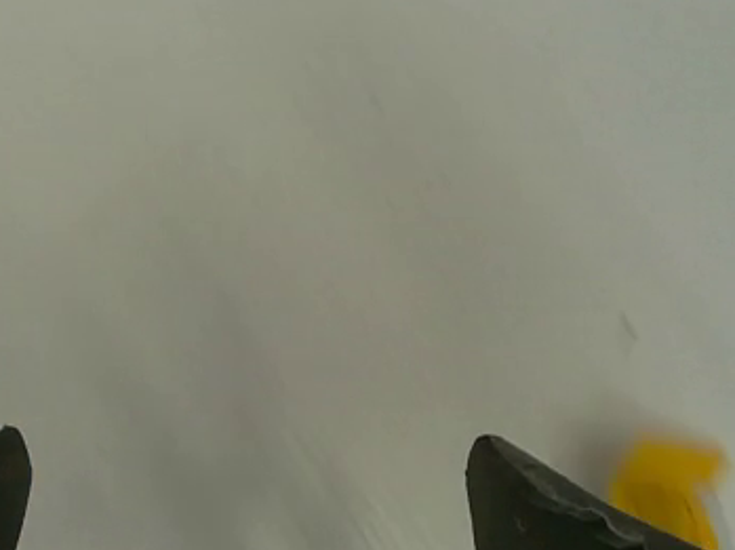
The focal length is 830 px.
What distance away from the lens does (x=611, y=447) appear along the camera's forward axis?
0.939 feet

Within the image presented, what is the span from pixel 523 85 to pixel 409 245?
0.074 meters

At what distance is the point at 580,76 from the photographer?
31.8cm

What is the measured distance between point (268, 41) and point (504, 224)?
0.106 m

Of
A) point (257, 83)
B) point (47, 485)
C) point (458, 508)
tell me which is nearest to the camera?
point (47, 485)

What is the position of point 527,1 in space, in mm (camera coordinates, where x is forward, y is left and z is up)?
(322, -58, 100)

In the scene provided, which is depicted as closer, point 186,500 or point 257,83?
point 186,500

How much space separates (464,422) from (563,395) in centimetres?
3.6

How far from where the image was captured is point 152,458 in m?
0.260

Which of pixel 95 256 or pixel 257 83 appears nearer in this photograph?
pixel 95 256

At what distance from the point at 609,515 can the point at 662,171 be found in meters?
0.231

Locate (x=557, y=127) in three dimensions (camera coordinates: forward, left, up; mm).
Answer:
(312, -67, 52)

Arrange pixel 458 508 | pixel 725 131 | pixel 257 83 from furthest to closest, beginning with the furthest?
pixel 725 131 → pixel 257 83 → pixel 458 508

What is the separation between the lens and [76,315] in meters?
0.267

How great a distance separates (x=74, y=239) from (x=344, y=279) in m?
0.092

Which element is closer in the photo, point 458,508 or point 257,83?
point 458,508

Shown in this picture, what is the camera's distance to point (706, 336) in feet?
0.990

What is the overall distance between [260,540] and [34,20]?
0.197m

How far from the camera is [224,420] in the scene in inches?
10.50

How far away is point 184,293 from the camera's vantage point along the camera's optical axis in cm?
27.5

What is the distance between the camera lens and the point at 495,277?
0.965 ft

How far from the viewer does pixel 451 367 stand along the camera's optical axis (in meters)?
0.284

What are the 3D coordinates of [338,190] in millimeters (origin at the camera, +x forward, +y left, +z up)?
(292, 11, 29)
